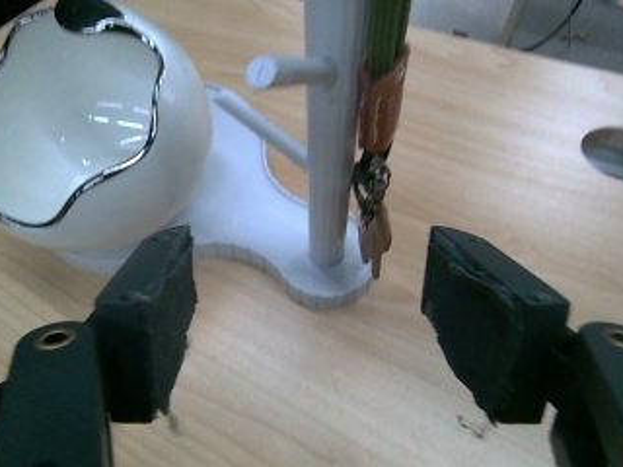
[request] Checking: how far is the point at 380,197 from the point at 368,55, in cm? Reply in plain English.
[reply] Around 6.6 cm.
[request] Q: distance between the point at 372,53 and the point at 328,94, in cm? Reply in plain English.
[reply] Estimated: 2.1 cm.
[request] Could you work out the distance between the point at 622,55 and the point at 425,76, in cm? Reply in plain English.
[reply] About 136.2 cm apart.
[request] Please verify whether the lens is less than 7.6 cm from the point at 328,94. Write 1 for yes and 0 for no.
[reply] 0
